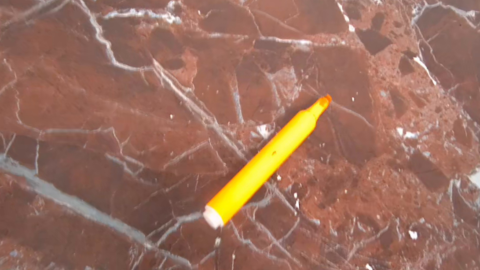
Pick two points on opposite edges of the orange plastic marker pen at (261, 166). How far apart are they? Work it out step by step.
Real size ≈ 12.2 cm
Edge pixels: (207, 222), (330, 97)
Size in pixels = √((330 - 207)² + (222 - 97)²) = 175 px
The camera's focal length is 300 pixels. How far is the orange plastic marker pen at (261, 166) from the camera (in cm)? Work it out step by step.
Depth = focal length · real size / size in pixels = 300 · 12.2 / 175 = 20.9 cm
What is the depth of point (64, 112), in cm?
19.2
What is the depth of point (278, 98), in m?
0.220
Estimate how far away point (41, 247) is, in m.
0.170
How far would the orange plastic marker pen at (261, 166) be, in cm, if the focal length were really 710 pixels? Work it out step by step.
Depth = focal length · real size / size in pixels = 710 · 12.2 / 175 = 49.5 cm
